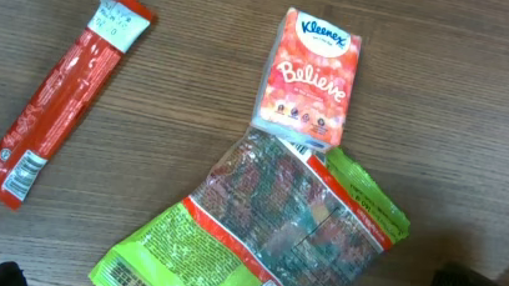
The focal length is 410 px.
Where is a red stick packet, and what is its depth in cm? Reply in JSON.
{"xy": [4, 175], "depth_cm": 25.1}
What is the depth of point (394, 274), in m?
0.299
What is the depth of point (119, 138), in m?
0.264
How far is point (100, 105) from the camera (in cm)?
26.1
